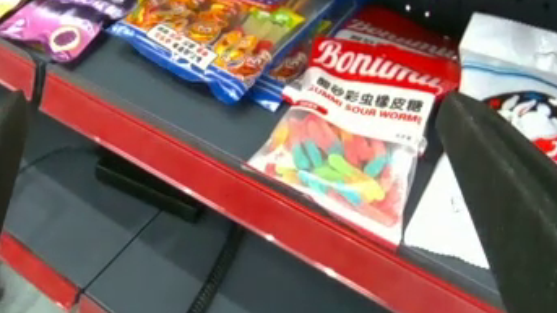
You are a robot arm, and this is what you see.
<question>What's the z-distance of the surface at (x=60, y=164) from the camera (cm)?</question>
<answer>93 centimeters</answer>
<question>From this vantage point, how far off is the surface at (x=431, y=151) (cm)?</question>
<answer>45 centimeters</answer>
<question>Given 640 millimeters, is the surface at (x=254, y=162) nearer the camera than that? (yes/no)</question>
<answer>yes</answer>
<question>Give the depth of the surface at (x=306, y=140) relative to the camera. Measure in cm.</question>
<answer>44 centimeters</answer>
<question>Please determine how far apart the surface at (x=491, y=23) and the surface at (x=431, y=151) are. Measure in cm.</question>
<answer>13 centimeters</answer>
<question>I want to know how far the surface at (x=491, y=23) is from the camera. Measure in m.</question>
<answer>0.48 meters</answer>
